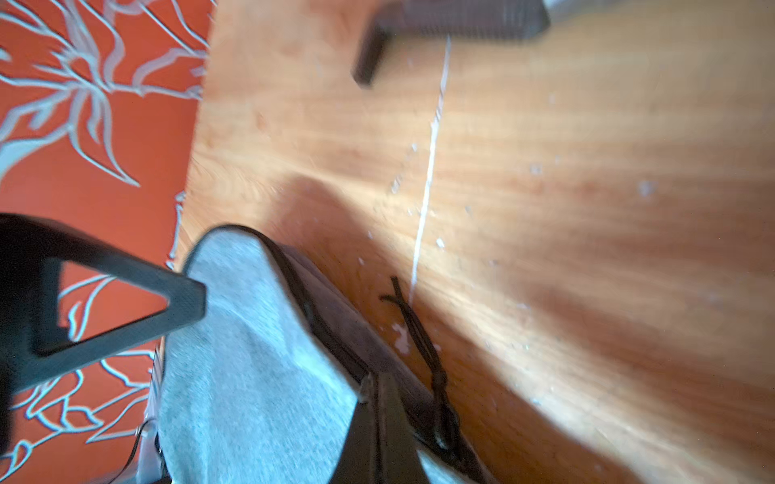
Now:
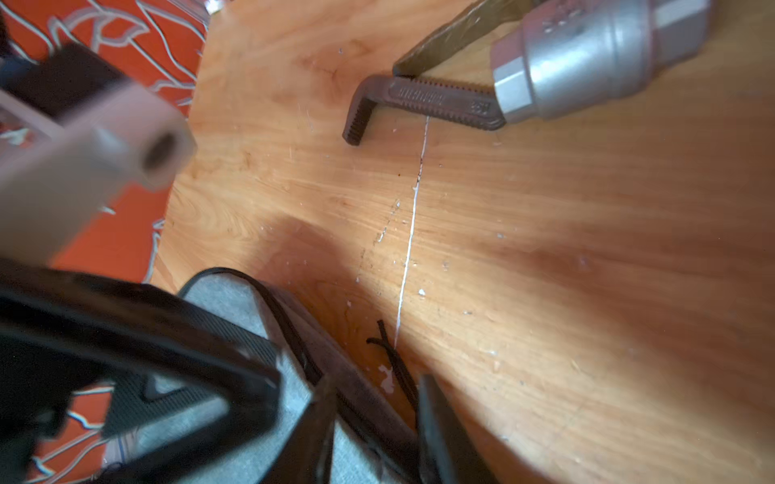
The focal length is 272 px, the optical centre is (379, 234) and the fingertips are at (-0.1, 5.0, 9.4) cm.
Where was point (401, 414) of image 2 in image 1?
[416, 374]
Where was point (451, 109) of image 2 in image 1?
[478, 24]
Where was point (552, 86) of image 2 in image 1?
out of view
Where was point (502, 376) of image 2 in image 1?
[535, 332]
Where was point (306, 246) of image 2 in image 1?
[316, 204]
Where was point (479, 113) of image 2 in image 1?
[513, 22]
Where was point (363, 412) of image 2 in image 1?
[375, 369]
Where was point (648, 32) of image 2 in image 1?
out of view
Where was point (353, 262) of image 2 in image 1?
[365, 216]
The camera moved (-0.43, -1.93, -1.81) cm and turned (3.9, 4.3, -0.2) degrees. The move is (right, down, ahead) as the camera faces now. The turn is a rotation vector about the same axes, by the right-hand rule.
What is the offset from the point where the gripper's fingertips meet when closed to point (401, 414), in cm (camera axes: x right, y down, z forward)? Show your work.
Match in image 1: (416, 374)
Lens distortion: small, but non-square pixels can throw off triangulation
Depth by eye ≈ 16.8 cm
Right of the camera ≈ 1.3 cm
Down from the camera ≈ 10.5 cm
Offset = (right, down, depth) − fingertips = (1.3, 10.5, 16.8) − (-0.1, 5.0, 9.4) = (1.4, 5.5, 7.4) cm
Would closing now pinch that exact spot? no
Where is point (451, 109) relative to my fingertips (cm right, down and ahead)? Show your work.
Match in image 1: (478, 24)
Lens distortion: small
With the camera's turn undone = (478, 24) rotated by (-3.9, -4.3, 0.2) degrees = (452, 57)
Shift in y = 57 − 109 = -52 px
Pixels from centre = 57 − 234 = -177 px
Depth = (focal length × move down − pixels from centre × move ahead) / shift = (272 × (-1.93) − (-177) × (-1.81)) / (-52) = (-524.96 − 320.37) / (-52) = -845.33 / (-52) = 16.3 cm
Right of the camera ≈ 4.3 cm
Down from the camera ≈ -7.0 cm
Offset = (right, down, depth) − fingertips = (4.3, -7.0, 16.3) − (-0.1, 5.0, 9.4) = (4.4, -12.0, 6.9) cm
Would closing now pinch that exact spot? no
